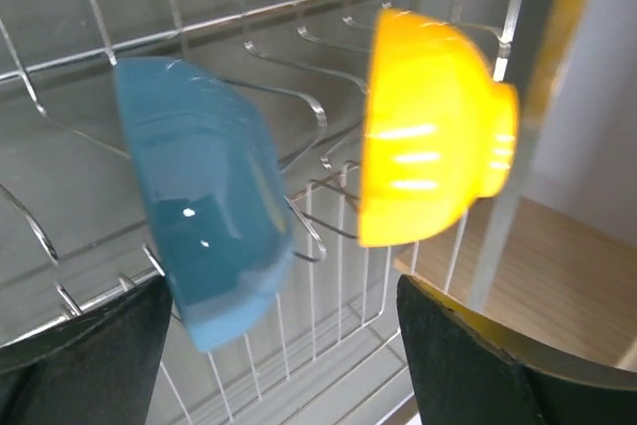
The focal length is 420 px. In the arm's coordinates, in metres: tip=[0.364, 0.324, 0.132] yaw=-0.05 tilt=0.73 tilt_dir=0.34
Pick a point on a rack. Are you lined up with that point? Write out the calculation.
Rack: at (75, 178)
Going straight down, the gripper lands at: (277, 277)
Error right in the image: about -0.035 m
Error up in the image: about 0.005 m
Image right, in the arm's axes = (cos(yaw), sin(yaw)) = (cos(-0.05), sin(-0.05)) = (0.999, -0.050)
Image up, in the arm's axes = (-sin(yaw), cos(yaw)) = (0.050, 0.999)
Move = error right * image right + error up * image up = -0.035 * (0.999, -0.050) + 0.005 * (0.050, 0.999) = (-0.035, 0.007) m
Target = tip + move = (0.364, 0.324) + (-0.035, 0.007) = (0.329, 0.331) m
Distance to move = sqrt((-0.035)^2 + 0.007^2) = 0.036 m
Lined up (within 0.02 m)? 0.036 >= 0.02, so no
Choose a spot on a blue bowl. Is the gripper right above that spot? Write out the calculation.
Blue bowl: at (204, 157)
Going straight down, the gripper lands at: (277, 277)
Error right in the image: about -0.012 m
Error up in the image: about 0.043 m
Image right, in the arm's axes = (cos(yaw), sin(yaw)) = (cos(-0.05), sin(-0.05)) = (0.999, -0.050)
Image up, in the arm's axes = (-sin(yaw), cos(yaw)) = (0.050, 0.999)
Move = error right * image right + error up * image up = -0.012 * (0.999, -0.050) + 0.043 * (0.050, 0.999) = (-0.010, 0.044) m
Target = tip + move = (0.364, 0.324) + (-0.010, 0.044) = (0.354, 0.368) m
Distance to move = sqrt((-0.010)^2 + 0.044^2) = 0.045 m
Lined up (within 0.02 m)? 0.045 >= 0.02, so no
